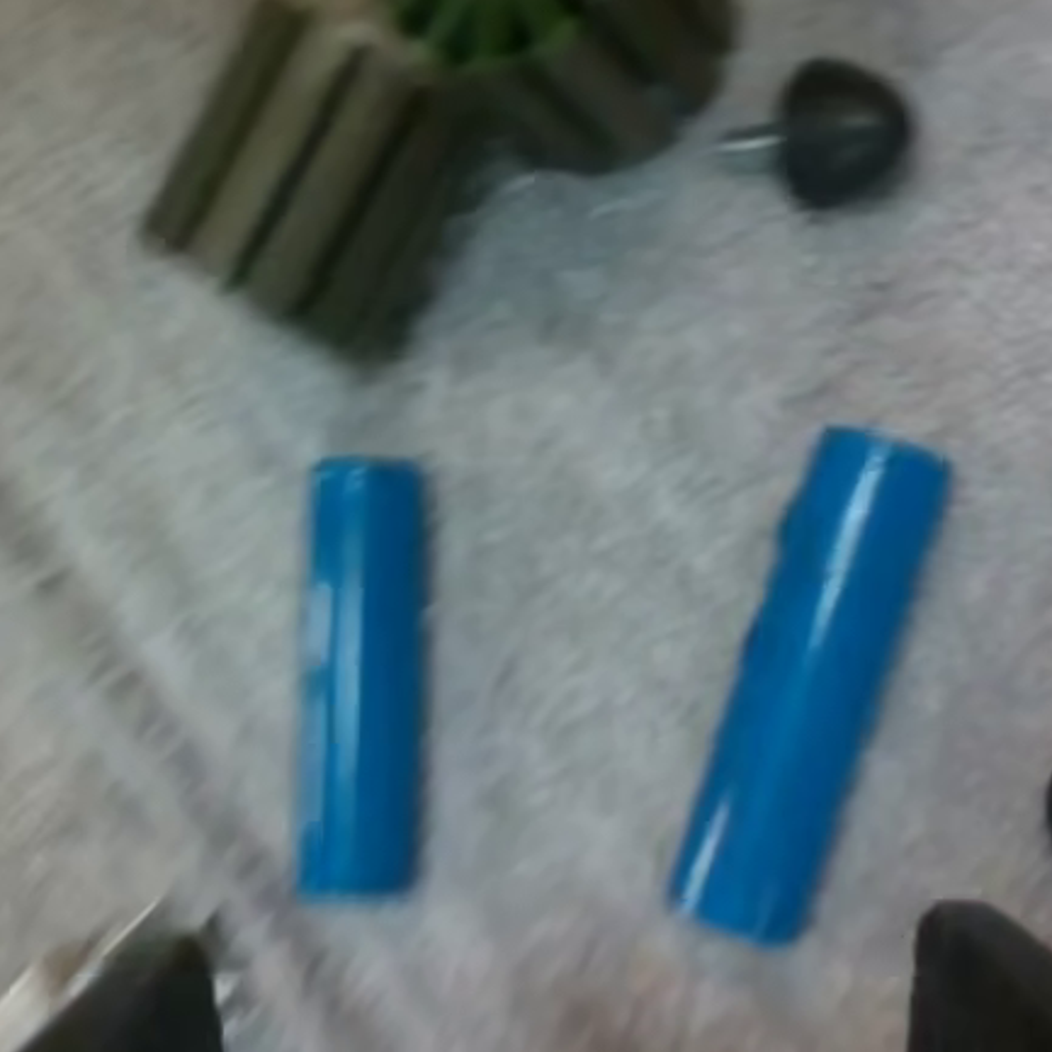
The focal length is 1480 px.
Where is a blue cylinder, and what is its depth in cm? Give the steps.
Location: (856, 535)
Edge pixels: (725, 930), (889, 439)
Apparent size = √((889 − 725)² + (930 − 439)²) = 518 px
Physical size ≈ 6.6 cm
Distance = focal length × physical size / apparent size = 1480 × 6.6 / 518 = 18.9 cm
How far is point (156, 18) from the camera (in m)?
0.27
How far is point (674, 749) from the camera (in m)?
0.21
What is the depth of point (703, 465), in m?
0.21
